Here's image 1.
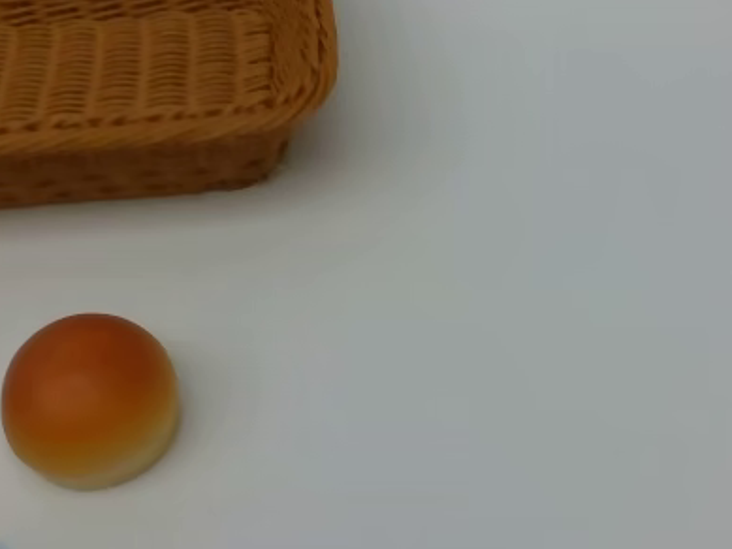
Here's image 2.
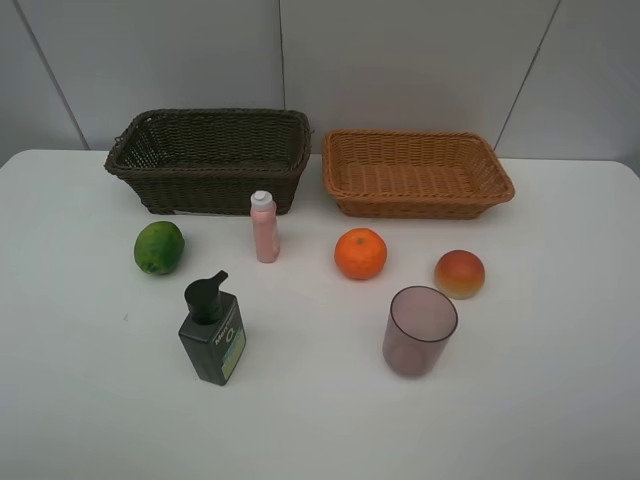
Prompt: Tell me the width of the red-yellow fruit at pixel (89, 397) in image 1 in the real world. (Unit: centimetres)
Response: 6.4 cm.

